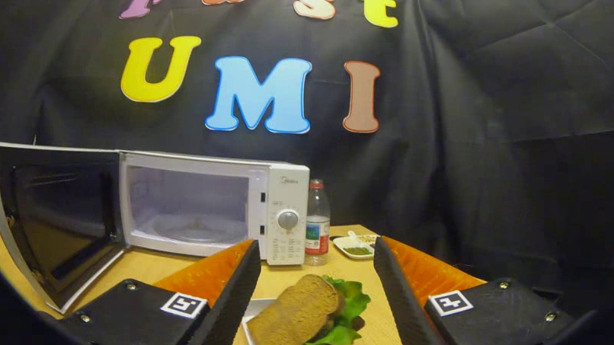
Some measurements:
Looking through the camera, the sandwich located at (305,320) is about 0.185 m away.
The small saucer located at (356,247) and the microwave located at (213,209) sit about 0.349 m from each other.
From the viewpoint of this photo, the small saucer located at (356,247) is 0.583 m away.
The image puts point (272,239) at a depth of 0.468 m.
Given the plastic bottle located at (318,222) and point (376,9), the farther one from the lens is point (376,9).
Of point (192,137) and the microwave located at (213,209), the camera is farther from point (192,137).
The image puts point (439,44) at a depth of 0.824 m.
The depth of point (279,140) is 0.802 m.
